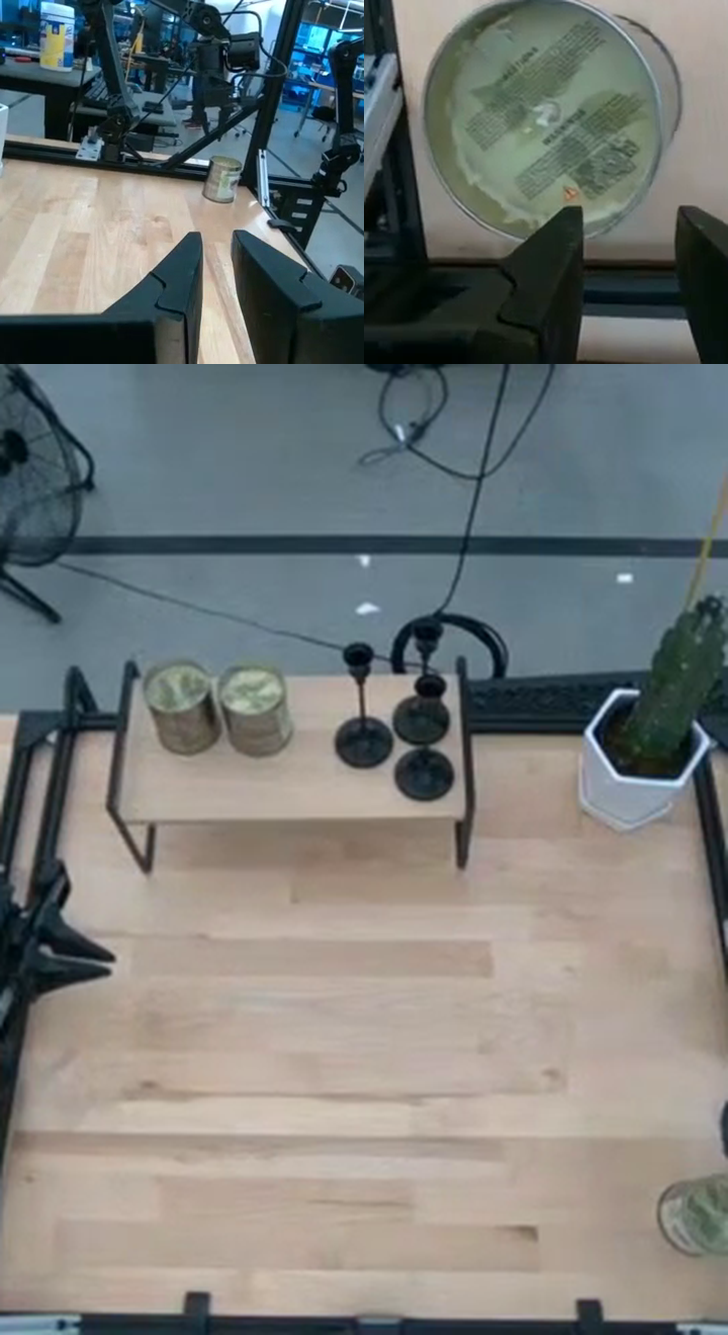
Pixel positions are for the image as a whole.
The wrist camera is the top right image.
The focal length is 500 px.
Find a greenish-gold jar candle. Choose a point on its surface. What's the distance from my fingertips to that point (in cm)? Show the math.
Where the fingertips would meet: pixel (625, 225), depth ≈ 10.9 cm
Greenish-gold jar candle: pixel (543, 138), depth ≈ 16.0 cm
Ahead = object depth - fingertip depth = 16.0 - 10.9 = 5.1 cm
Right of the fingertips ≈ -2.1 cm
Down from the fingertips ≈ -1.9 cm
Distance = √(ahead² + right² + down²) = √(5.1² + (-2.1)² + (-1.9)²) = 5.8 cm
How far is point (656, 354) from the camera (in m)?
0.247
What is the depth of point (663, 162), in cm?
23.4
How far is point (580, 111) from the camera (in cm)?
15.5
